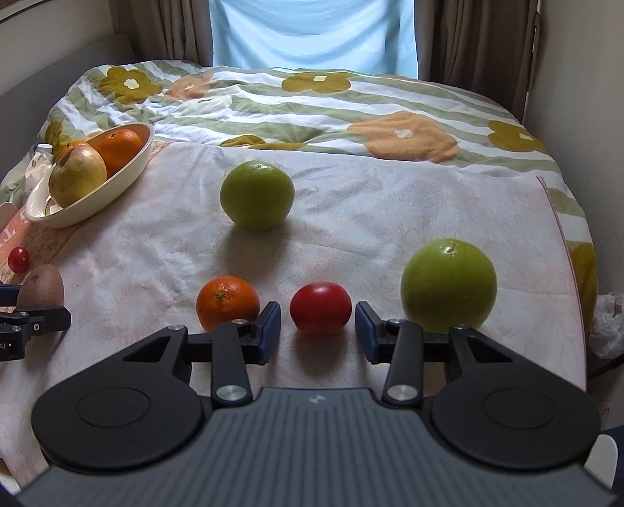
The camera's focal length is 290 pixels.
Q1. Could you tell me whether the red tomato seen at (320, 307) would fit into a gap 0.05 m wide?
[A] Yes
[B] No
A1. A

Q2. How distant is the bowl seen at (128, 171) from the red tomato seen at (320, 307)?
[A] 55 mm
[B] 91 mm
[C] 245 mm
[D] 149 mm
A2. C

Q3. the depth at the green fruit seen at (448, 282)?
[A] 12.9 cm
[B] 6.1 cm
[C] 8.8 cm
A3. A

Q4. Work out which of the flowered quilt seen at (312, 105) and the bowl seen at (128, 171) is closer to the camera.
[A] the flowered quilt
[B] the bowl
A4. B

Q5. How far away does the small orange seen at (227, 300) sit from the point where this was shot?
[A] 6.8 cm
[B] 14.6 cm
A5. B

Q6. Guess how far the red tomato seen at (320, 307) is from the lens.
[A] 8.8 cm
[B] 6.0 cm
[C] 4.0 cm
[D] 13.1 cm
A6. D

